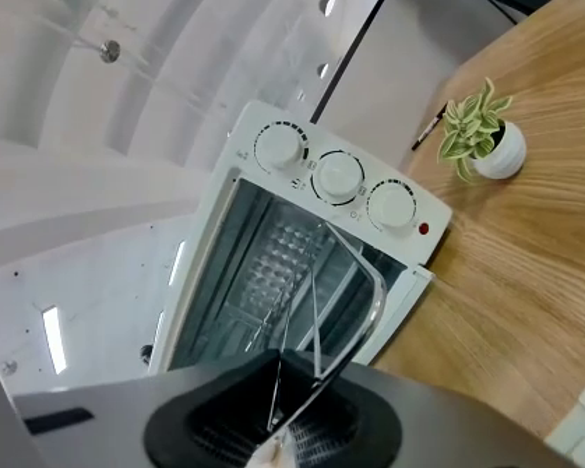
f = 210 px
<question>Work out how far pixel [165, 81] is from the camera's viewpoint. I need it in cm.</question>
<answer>approx. 243.2 cm</answer>
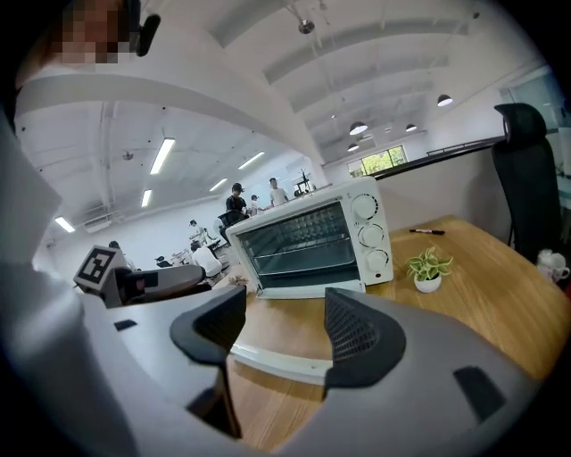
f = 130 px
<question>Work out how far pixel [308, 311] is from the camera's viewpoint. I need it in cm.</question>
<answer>approx. 31.1 cm</answer>
